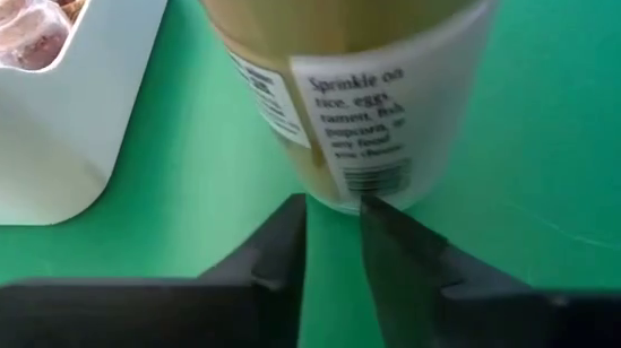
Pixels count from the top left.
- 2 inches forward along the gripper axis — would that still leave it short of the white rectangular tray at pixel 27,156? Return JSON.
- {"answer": false}
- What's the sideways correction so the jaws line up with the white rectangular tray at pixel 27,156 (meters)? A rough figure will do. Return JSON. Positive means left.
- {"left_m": 0.10}
